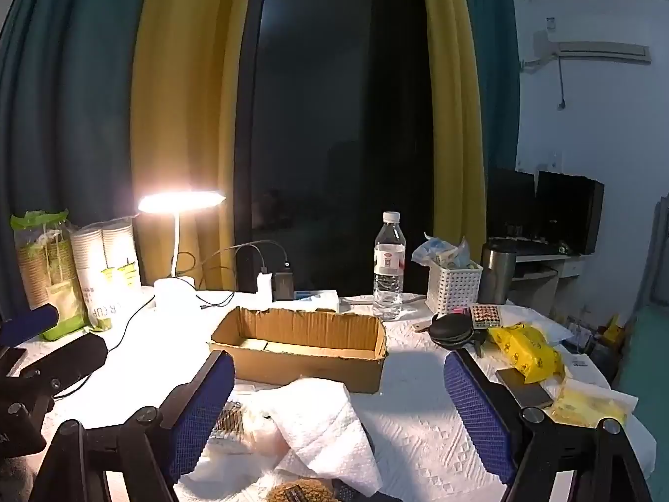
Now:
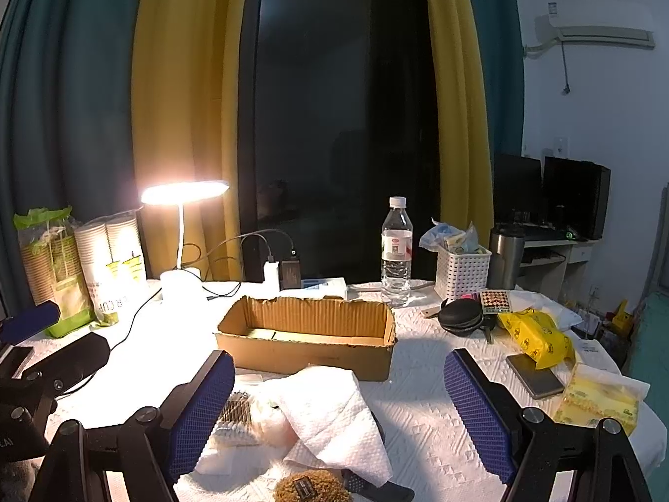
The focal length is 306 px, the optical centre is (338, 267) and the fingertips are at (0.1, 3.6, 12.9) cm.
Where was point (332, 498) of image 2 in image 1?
out of view
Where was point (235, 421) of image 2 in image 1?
[228, 430]
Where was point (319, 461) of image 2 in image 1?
[310, 471]
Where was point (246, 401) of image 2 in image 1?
[239, 411]
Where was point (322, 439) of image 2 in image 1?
[313, 449]
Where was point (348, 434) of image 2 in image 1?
[339, 445]
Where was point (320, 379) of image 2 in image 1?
[311, 391]
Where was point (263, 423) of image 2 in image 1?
[255, 433]
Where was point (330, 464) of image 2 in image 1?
[320, 473]
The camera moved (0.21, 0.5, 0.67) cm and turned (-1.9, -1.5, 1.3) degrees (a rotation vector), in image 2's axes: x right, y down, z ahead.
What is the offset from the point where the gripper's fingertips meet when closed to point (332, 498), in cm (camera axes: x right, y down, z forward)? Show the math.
In image 1: out of view, so can't triangulate
Depth ≈ 21.5 cm
Right of the camera ≈ -0.6 cm
Down from the camera ≈ 20.5 cm
From the fingertips = (right, down, depth) - fingertips = (-0.6, 20.5, 21.5) - (0.1, 3.6, 12.9) = (-0.7, 16.9, 8.6) cm
Between the fingers? no
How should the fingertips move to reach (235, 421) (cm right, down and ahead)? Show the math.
In image 1: (228, 430)
Lens distortion: too large to triangulate
Depth ≈ 29.4 cm
Right of the camera ≈ -11.4 cm
Down from the camera ≈ 17.0 cm
From the fingertips = (right, down, depth) - fingertips = (-11.4, 17.0, 29.4) - (0.1, 3.6, 12.9) = (-11.5, 13.4, 16.5) cm
Between the fingers? no
